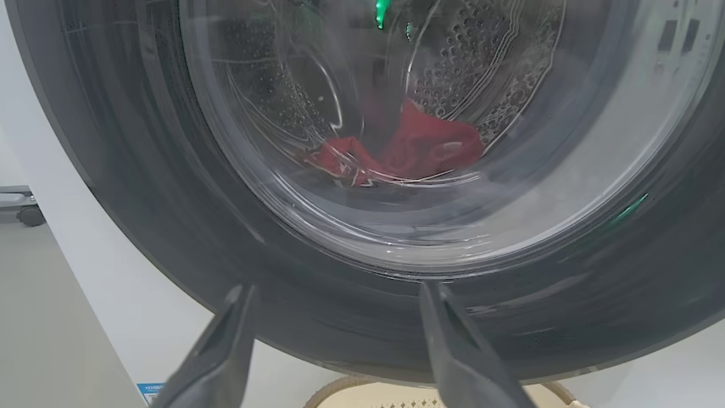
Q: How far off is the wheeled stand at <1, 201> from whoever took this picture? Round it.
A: Close to 0.83 meters.
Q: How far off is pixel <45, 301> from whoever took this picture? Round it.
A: Close to 0.64 meters.
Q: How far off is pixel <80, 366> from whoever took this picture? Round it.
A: Close to 0.55 meters.
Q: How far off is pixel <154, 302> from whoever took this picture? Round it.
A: Close to 0.33 meters.
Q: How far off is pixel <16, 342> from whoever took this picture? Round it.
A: Close to 0.57 meters.
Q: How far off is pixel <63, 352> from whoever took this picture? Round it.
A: Close to 0.56 meters.
